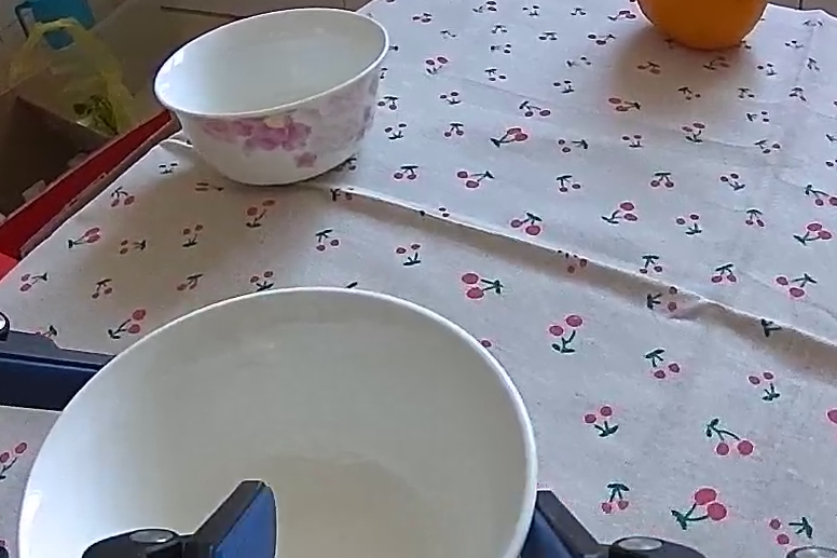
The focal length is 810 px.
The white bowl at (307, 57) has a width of 3.6 inches.
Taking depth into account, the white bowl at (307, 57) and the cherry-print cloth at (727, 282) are 9.4 inches apart.
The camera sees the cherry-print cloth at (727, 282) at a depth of 11.9 inches.
